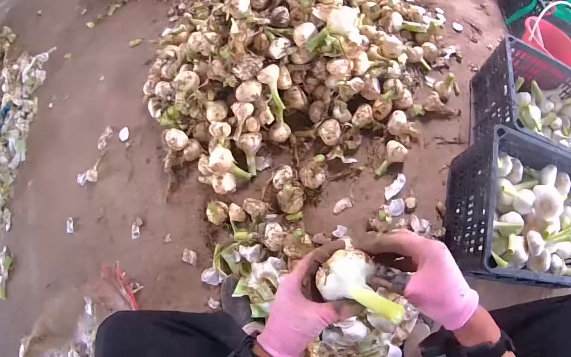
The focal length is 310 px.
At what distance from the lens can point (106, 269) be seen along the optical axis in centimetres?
68.1

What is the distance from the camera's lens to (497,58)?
2.089ft

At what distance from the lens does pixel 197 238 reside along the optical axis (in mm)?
727

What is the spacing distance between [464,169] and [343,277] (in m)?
0.518

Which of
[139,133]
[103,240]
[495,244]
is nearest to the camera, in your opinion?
[495,244]

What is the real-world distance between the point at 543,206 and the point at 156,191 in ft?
3.012

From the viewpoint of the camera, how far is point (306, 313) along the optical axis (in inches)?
11.92

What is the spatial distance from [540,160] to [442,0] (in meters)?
0.742

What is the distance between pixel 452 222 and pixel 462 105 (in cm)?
36.4

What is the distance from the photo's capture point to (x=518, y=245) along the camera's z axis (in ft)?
1.609

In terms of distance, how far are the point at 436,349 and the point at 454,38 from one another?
3.174 ft

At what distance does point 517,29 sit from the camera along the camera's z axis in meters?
0.805

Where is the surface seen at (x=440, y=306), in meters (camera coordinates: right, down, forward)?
(0.152, 0.128, 0.262)

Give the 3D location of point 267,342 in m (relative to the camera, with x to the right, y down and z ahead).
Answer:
(-0.024, 0.171, 0.294)

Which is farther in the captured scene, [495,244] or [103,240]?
[103,240]

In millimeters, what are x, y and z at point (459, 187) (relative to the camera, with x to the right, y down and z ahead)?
(416, 20, 661)

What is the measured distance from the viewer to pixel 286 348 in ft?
0.956

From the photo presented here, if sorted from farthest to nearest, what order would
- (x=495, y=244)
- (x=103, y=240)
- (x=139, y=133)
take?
1. (x=139, y=133)
2. (x=103, y=240)
3. (x=495, y=244)

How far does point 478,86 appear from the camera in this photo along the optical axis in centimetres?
74.1

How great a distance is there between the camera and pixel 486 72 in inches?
27.41

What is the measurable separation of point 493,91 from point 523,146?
210 millimetres
